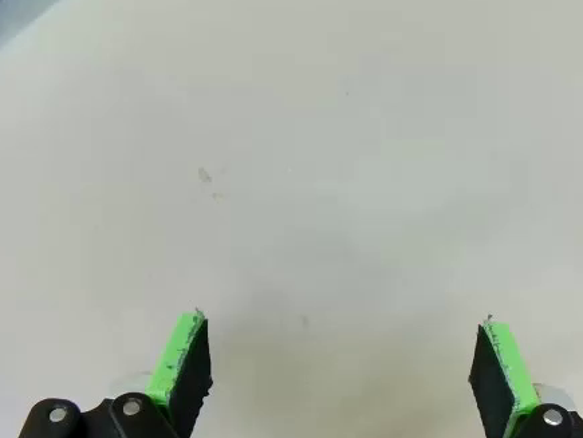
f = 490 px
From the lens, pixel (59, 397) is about 10 inches away.
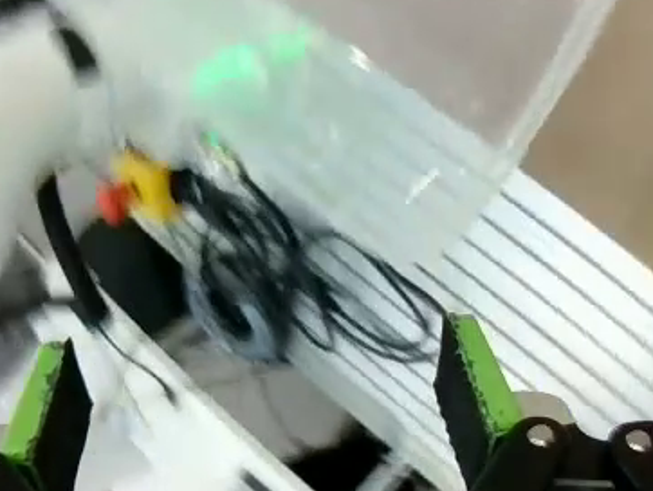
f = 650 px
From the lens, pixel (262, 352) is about 30 inches away.
